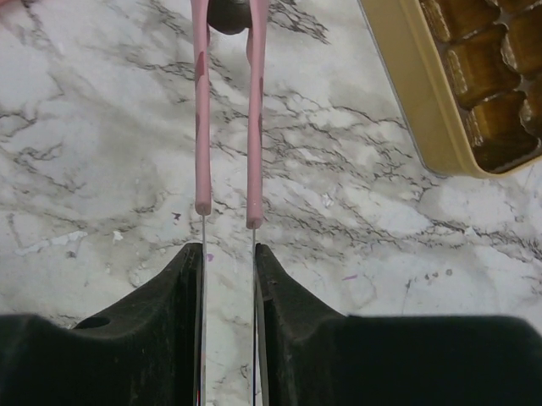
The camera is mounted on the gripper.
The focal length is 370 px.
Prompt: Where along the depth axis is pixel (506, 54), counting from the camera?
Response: Looks like 0.245 m.

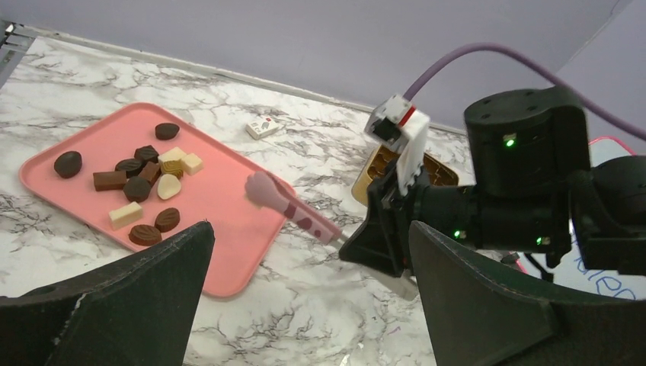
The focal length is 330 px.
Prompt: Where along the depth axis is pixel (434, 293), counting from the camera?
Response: Looks like 0.116 m.

